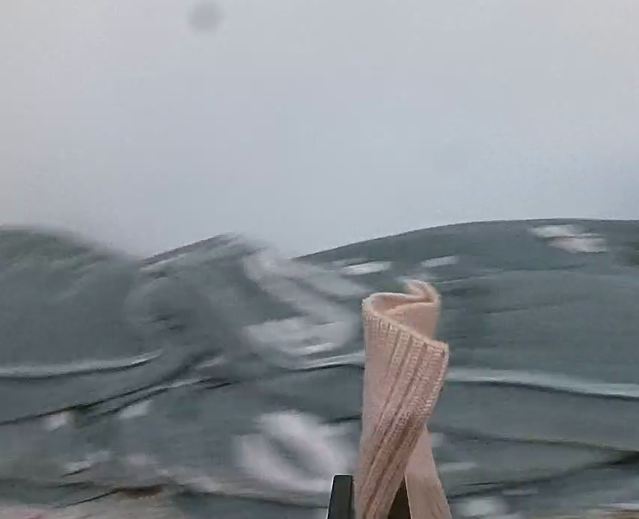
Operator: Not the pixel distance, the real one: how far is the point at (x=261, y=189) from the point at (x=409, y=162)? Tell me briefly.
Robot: As the crow flies, the point at (x=261, y=189) to the point at (x=409, y=162) is 0.214 meters.
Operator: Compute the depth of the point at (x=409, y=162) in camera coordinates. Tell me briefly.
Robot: Along the camera's viewing axis, the point at (x=409, y=162) is 0.639 meters out.
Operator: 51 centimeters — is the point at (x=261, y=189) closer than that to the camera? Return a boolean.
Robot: false
